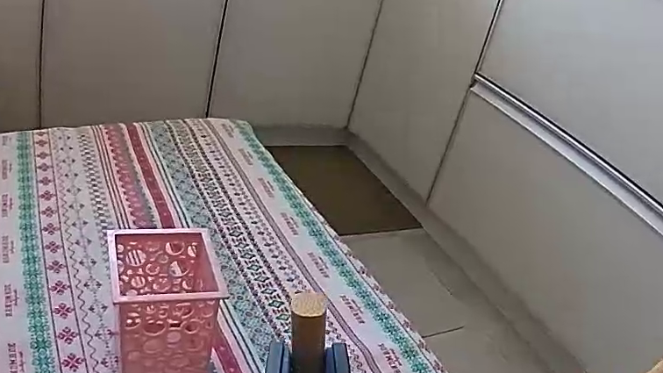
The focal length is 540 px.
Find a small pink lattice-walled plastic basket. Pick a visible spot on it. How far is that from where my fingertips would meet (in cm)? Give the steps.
Where the fingertips would meet: pixel (310, 369), depth ≈ 13.1 cm
Small pink lattice-walled plastic basket: pixel (177, 321), depth ≈ 36.3 cm
Ahead = object depth - fingertip depth = 36.3 - 13.1 = 23.2 cm
Right of the fingertips ≈ -9.2 cm
Down from the fingertips ≈ 3.0 cm
Total distance = sqrt(ahead^2 + right^2 + down^2) = sqrt(23.2^2 + (-9.2)^2 + 3.0^2) = 25.1 cm
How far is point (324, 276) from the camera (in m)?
0.560
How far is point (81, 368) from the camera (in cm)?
39.2
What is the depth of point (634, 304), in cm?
76.1
